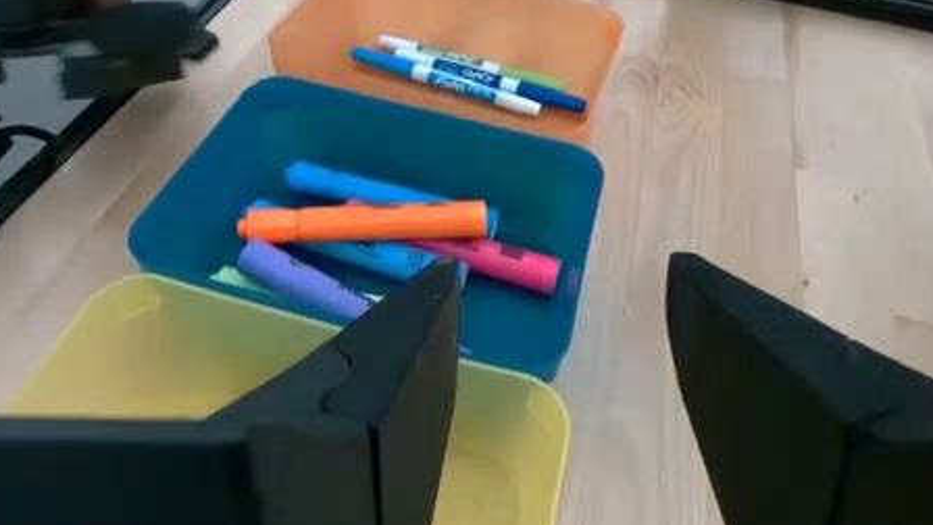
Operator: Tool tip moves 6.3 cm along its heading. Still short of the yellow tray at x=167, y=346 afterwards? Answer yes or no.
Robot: Yes
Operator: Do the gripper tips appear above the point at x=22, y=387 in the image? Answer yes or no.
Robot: Yes
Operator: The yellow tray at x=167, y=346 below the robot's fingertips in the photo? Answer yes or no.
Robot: Yes
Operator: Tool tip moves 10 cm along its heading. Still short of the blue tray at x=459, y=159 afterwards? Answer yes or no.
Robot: Yes
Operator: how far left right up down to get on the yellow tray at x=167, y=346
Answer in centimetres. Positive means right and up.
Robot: (-14.9, -11.5)
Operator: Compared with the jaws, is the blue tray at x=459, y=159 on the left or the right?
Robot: left
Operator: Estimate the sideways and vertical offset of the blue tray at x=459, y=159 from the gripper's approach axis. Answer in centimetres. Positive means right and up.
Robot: (-2.9, -6.5)
